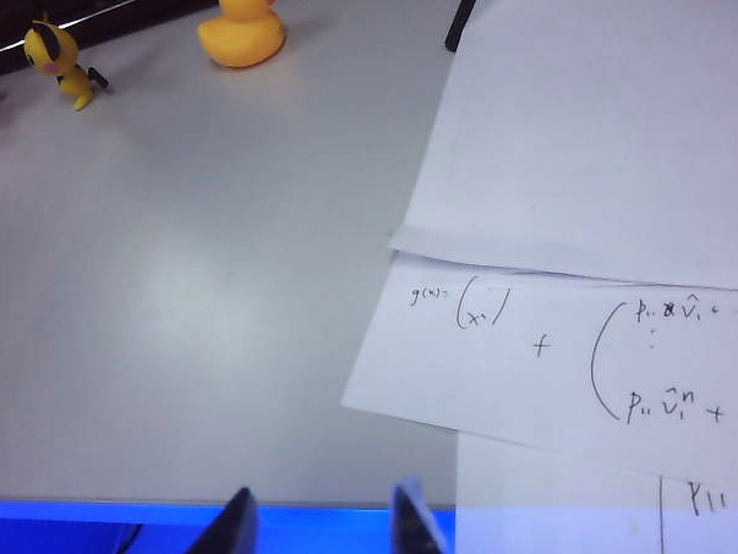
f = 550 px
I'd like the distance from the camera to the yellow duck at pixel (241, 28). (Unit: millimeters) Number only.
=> 322
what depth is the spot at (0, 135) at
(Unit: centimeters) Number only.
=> 37.2
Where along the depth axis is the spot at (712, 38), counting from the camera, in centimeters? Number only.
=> 23.9
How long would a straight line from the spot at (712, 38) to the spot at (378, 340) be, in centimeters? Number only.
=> 19.6
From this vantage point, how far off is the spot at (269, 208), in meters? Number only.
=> 0.255
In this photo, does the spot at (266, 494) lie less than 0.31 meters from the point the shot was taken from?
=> yes
